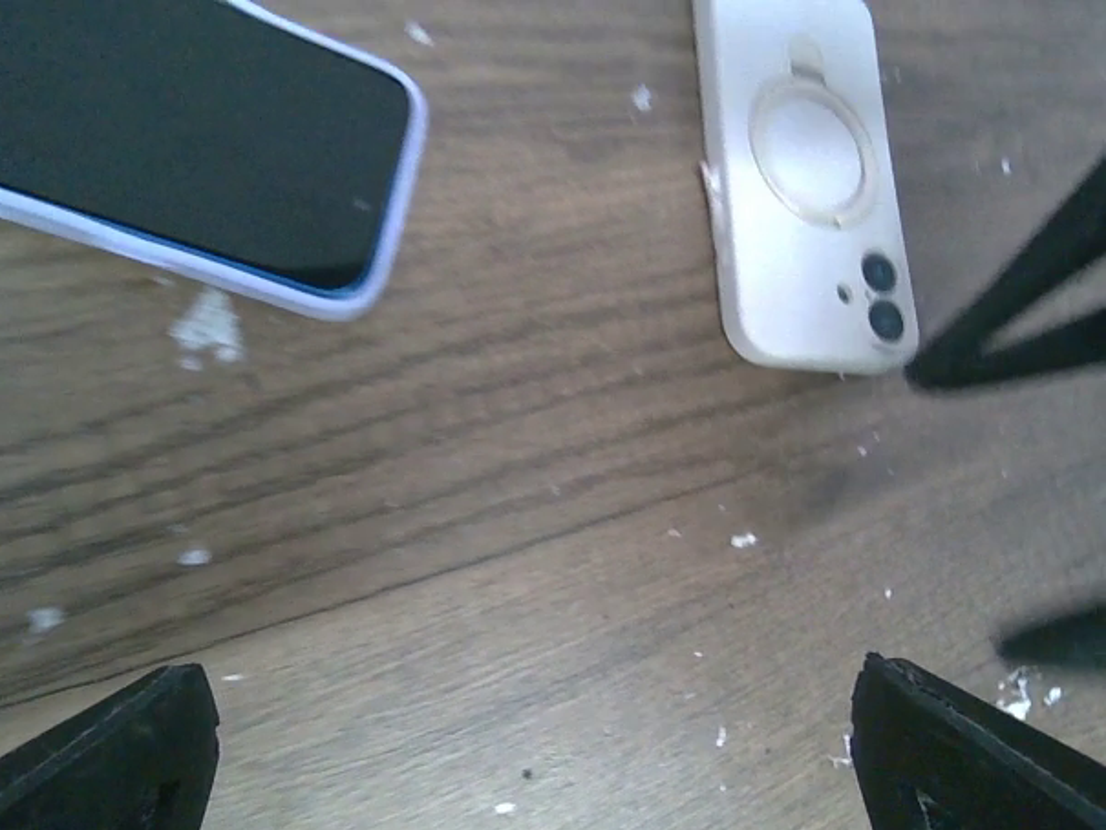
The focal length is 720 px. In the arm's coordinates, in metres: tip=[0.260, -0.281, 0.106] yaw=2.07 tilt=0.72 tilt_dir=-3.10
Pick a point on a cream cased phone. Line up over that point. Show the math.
Cream cased phone: at (799, 174)
Where the gripper would land: (397, 649)
Offset right in the picture ≈ 0.133 m
Offset up in the picture ≈ 0.155 m
Picture right, in the arm's axes = (cos(yaw), sin(yaw)) = (cos(2.07), sin(2.07)) = (-0.479, 0.878)
Picture up, in the arm's axes = (-sin(yaw), cos(yaw)) = (-0.878, -0.479)
Move = offset right × picture right + offset up × picture up = 0.133 × (-0.479, 0.878) + 0.155 × (-0.878, -0.479) = (-0.200, 0.043) m
Goal = tip + move = (0.260, -0.281) + (-0.200, 0.043) = (0.060, -0.238) m
Length of the move = √((-0.200)² + 0.043²) = 0.205 m
Lined up to begin with (within 0.02 m)? 0.205 ≥ 0.02, so no
